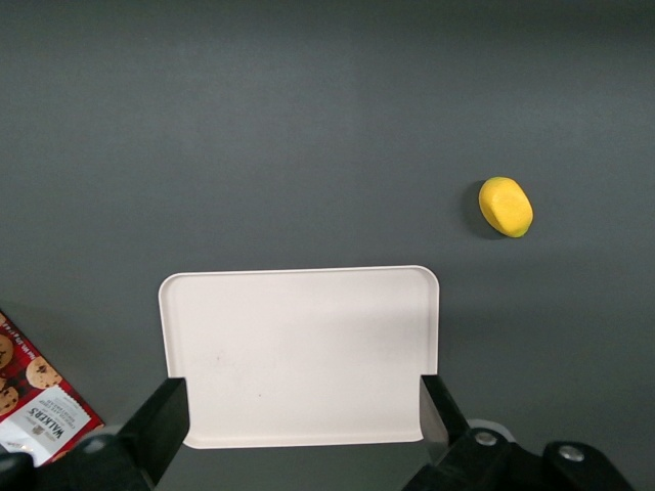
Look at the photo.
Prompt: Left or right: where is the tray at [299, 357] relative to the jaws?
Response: left

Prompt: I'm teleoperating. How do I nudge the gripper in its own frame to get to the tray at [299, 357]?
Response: left by 30 mm, then down by 163 mm, then forward by 377 mm

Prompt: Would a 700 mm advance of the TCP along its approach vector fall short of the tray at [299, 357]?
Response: no

